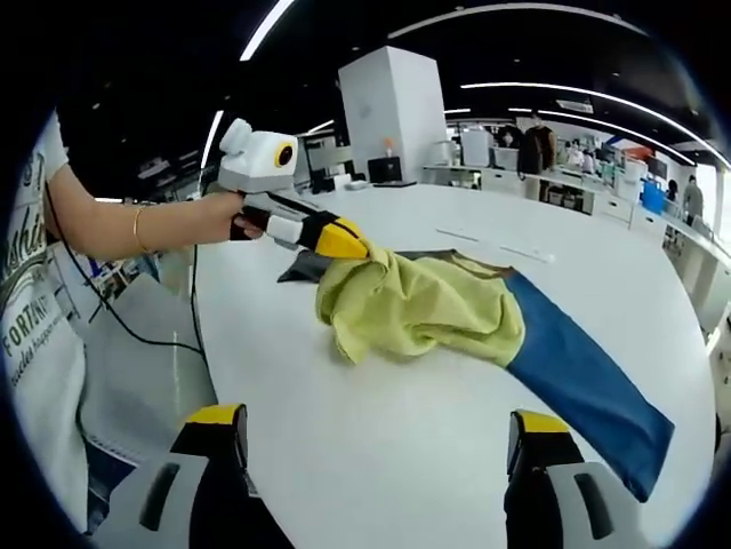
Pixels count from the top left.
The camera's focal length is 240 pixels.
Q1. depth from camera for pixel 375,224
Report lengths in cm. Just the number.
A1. 67.7

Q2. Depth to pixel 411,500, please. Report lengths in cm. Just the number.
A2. 13.5

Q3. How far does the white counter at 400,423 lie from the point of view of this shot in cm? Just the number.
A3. 19.4

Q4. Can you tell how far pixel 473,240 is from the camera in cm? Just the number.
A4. 50.1

